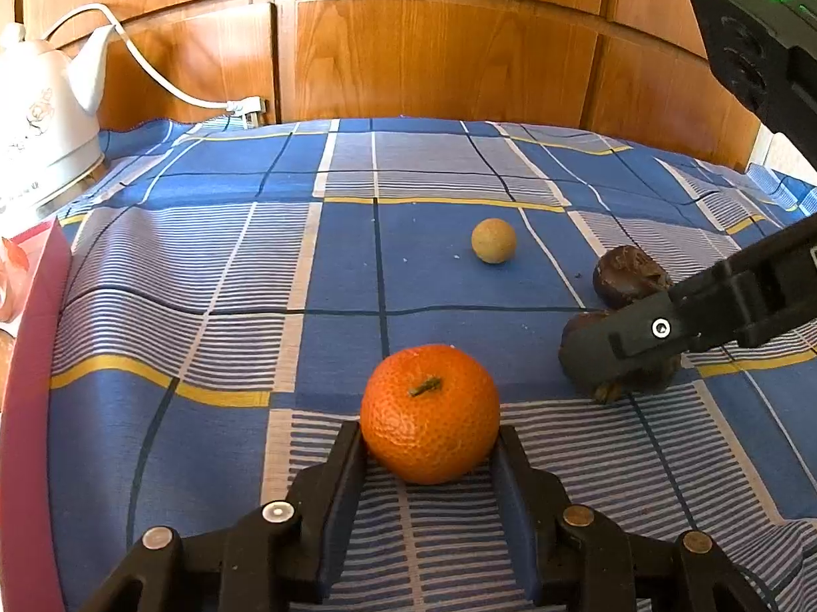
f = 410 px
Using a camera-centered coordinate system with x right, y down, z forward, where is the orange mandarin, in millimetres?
(1, 20, 99)
